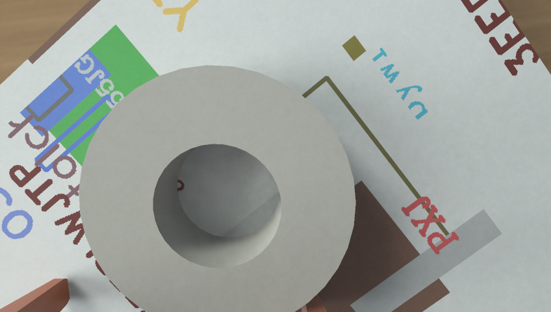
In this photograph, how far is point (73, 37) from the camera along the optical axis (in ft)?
0.294

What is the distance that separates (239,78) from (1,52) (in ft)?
0.306

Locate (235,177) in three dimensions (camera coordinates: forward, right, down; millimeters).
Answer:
(95, -12, 7)

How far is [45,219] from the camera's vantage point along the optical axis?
3.85 inches

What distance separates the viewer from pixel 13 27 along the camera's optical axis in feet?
0.344

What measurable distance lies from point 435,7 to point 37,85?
11.8 centimetres

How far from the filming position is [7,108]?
9.3 centimetres

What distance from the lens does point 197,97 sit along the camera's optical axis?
73 mm

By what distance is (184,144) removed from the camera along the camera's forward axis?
0.075 m

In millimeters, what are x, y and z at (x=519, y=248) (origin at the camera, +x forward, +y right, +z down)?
(98, 77, 29)

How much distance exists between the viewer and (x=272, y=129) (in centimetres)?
7.4

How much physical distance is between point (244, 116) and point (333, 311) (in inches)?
2.82

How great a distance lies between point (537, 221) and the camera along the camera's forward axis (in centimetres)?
9.7

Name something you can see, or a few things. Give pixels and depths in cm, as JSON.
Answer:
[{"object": "book", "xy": [390, 101], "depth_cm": 9.2}]

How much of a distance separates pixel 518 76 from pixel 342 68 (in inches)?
2.03
